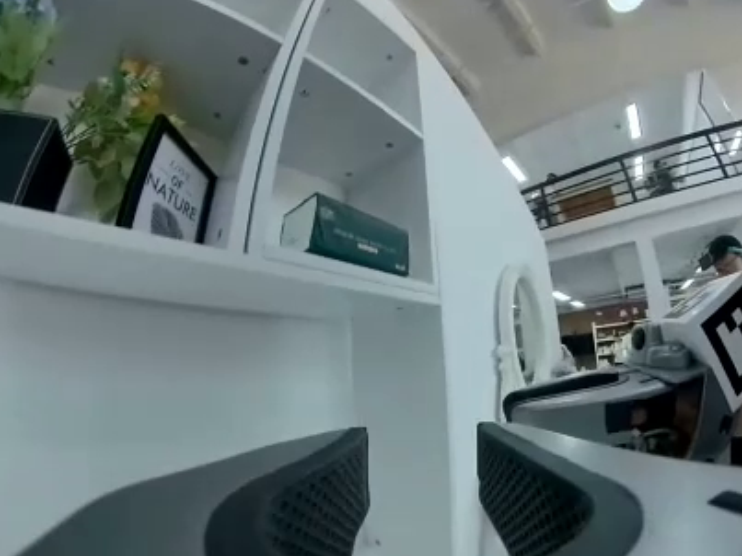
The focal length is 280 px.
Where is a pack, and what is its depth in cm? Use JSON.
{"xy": [347, 234], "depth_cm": 31.8}
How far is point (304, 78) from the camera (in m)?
0.34
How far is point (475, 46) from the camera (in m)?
3.83
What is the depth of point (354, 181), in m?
0.60
